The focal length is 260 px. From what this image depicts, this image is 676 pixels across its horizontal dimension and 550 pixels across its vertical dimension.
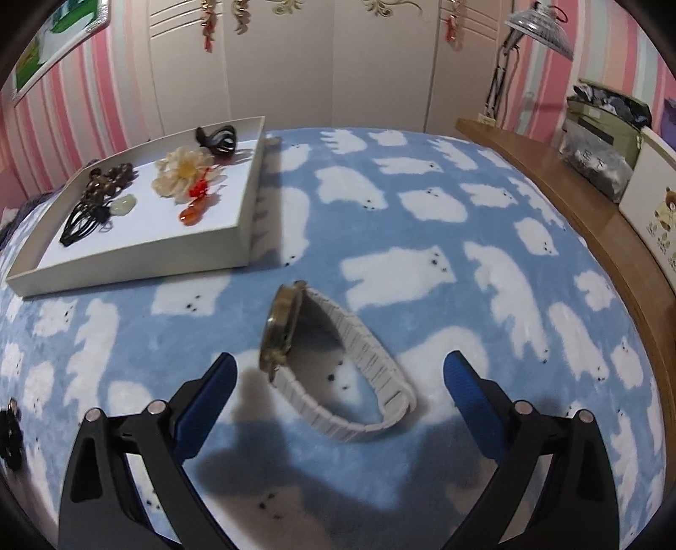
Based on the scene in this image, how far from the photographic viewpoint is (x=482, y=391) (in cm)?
7.4

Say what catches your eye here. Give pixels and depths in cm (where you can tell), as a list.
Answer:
- desk lamp (537, 25)
- wooden shelf (592, 203)
- white-strapped watch (333, 363): 12.7 cm

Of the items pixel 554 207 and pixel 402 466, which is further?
pixel 554 207

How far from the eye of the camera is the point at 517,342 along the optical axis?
13.1 centimetres

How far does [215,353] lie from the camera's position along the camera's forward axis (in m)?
0.125

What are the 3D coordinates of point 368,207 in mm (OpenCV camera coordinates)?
(24, -58, 207)

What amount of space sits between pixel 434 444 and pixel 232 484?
9.6 cm

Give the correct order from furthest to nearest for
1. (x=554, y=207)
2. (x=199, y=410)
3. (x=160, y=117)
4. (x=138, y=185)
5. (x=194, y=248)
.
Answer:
1. (x=160, y=117)
2. (x=554, y=207)
3. (x=138, y=185)
4. (x=194, y=248)
5. (x=199, y=410)

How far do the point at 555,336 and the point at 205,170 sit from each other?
1.064 feet

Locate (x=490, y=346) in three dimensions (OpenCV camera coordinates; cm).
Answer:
(8.9, 4.0, 13.0)

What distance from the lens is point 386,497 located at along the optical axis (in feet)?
0.271

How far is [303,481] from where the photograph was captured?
0.088 meters

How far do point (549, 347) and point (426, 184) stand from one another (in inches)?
7.24

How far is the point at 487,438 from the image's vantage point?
6.2 cm

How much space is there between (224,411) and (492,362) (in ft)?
0.477

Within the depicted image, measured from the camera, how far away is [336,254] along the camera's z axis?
6.81 inches

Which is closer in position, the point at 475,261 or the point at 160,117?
the point at 475,261

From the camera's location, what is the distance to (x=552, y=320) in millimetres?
140
